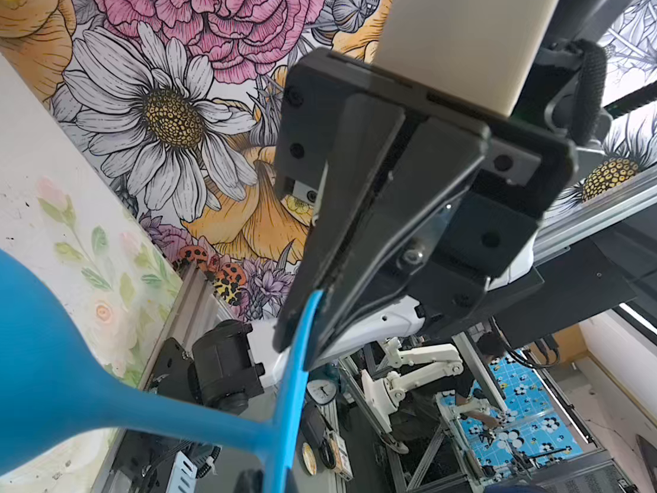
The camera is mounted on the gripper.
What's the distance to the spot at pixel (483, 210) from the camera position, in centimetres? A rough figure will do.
15 centimetres

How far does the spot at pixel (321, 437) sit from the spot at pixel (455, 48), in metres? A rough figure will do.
0.84 metres

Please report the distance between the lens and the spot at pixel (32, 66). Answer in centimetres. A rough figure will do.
59 centimetres

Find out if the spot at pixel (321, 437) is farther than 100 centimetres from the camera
no

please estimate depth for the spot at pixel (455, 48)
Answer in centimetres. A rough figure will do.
14 centimetres

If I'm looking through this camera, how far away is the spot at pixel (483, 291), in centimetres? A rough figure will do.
17 centimetres

